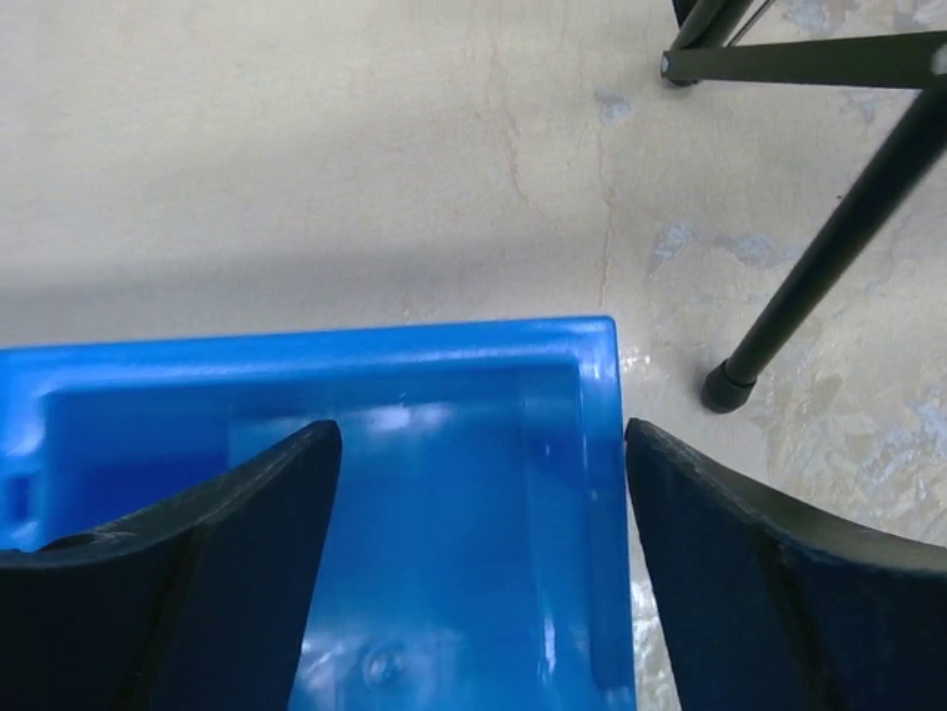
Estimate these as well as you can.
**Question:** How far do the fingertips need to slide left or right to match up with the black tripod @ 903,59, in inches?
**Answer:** 3.8 inches to the right

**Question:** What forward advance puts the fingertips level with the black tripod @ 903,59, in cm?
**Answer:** 5.7 centimetres

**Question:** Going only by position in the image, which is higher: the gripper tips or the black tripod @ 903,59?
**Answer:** the black tripod @ 903,59

